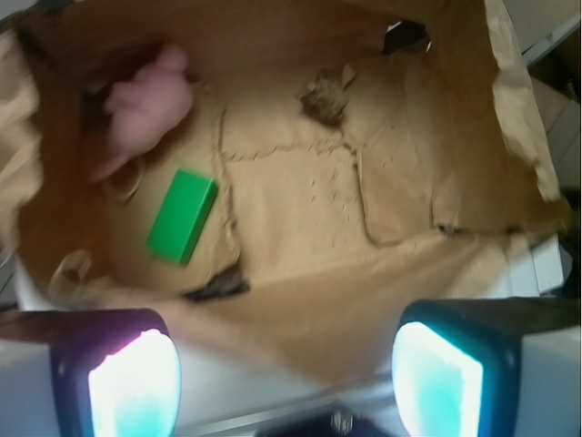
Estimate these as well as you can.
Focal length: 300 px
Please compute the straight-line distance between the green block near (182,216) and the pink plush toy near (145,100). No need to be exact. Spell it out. eight centimetres
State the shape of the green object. A rectangular block.
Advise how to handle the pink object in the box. Grip it gently around the middle of its body and lift it straight up, clear of the box walls.
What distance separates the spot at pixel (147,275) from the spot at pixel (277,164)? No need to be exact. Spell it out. thirteen centimetres
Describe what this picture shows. A worn, torn brown cardboard box seen from above holds a pink animal-shaped toy, a green block and a small crumpled brown object, with two glowing gripper fingers at the bottom of the view.
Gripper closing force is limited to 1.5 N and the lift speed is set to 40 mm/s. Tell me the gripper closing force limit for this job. The gripper closing force is limited to 1.5 N.
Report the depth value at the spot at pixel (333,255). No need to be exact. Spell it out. twenty-two centimetres
